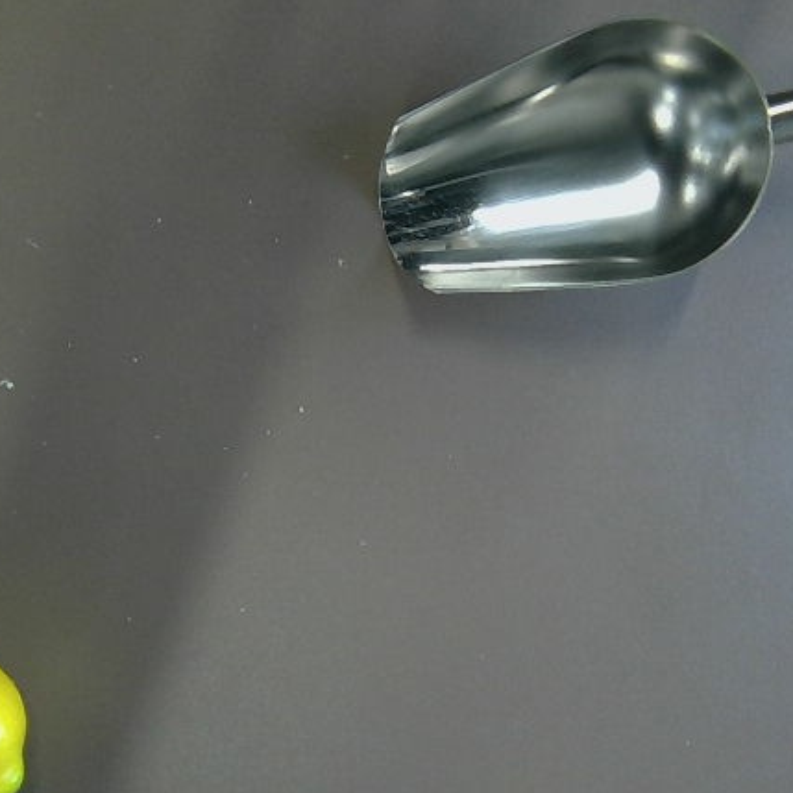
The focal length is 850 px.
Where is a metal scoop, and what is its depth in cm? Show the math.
Position in the image: (607, 159)
Edges: (649, 20), (735, 235)
Size in pixels = √((735 - 649)² + (235 - 20)²) = 232 px
Real size ≈ 8.6 cm
Depth = focal length × real size / size in pixels = 850 × 8.6 / 232 = 31.5 cm
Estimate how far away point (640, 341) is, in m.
0.361
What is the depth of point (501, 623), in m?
0.362
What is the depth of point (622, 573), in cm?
36.4
